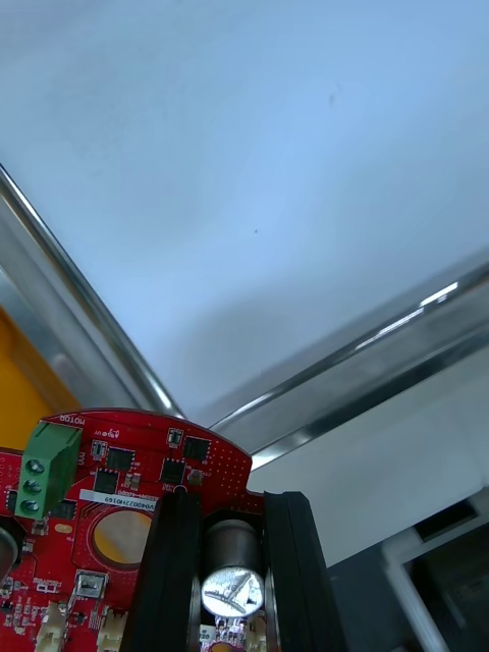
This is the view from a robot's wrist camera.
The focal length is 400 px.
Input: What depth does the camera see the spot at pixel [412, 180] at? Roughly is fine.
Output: The distance between the lens and the spot at pixel [412, 180] is 198 millimeters.
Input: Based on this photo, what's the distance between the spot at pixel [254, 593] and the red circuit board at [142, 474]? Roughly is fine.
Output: A string stretched from the spot at pixel [254, 593] to the red circuit board at [142, 474] would measure 39 millimeters.
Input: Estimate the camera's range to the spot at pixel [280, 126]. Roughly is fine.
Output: The distance from the camera to the spot at pixel [280, 126] comes out to 183 millimeters.
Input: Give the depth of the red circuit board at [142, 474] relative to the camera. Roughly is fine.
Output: The scene depth at the red circuit board at [142, 474] is 105 millimeters.
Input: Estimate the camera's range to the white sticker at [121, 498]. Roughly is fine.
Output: Looking through the camera, the white sticker at [121, 498] is about 105 millimeters away.
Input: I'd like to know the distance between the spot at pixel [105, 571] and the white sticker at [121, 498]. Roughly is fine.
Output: As the crow flies, the spot at pixel [105, 571] to the white sticker at [121, 498] is 22 millimeters.
